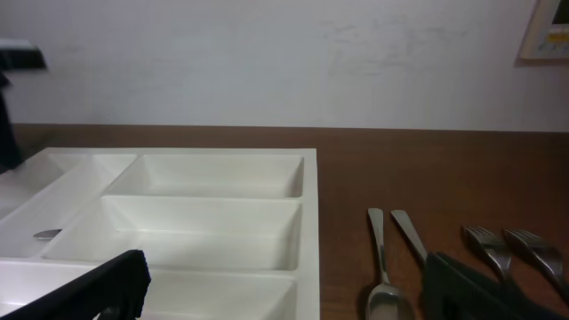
How far forward of the tool tip is the polished steel fork at pixel column 486, row 244, along the tool axis (millimetres)? Leave out the unit.
=> 170
I need to point straight at the metal spoon at pixel column 388, row 307. How much left/right, how much up/down (millimetres)?
=> right: 95 / down: 158
Let me know the depth of the metal spoon at pixel column 388, row 307. Give it in millimetres. Leave out the unit.
=> 258
Which side of the fingers is the polished steel fork at pixel column 486, row 244 on, and how far over (millimetres)?
=> right: 218
